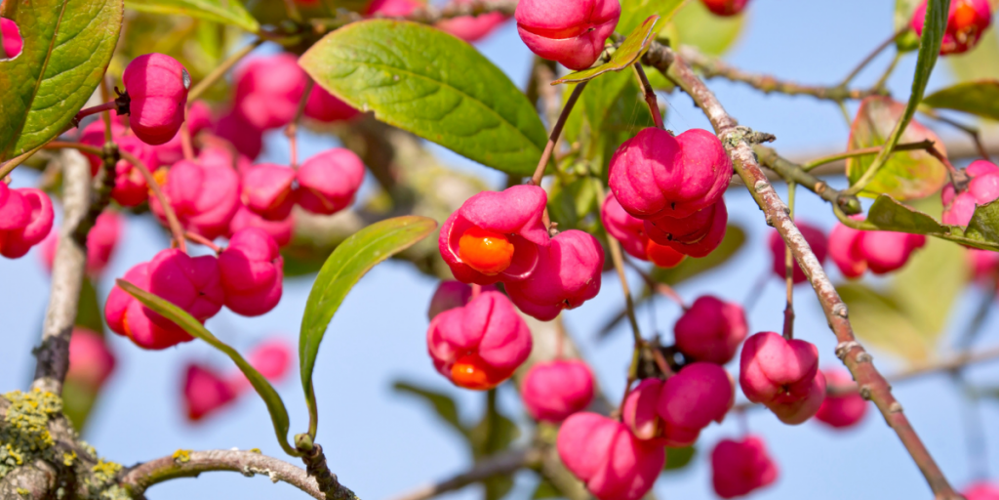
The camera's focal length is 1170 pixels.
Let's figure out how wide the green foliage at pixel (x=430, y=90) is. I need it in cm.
1.4cm
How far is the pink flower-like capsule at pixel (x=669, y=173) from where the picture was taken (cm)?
12.0cm
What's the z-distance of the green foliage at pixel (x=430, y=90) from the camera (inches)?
6.0in
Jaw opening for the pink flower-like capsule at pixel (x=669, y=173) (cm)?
1.3cm
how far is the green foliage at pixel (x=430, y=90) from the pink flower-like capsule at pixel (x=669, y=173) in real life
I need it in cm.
4.4cm
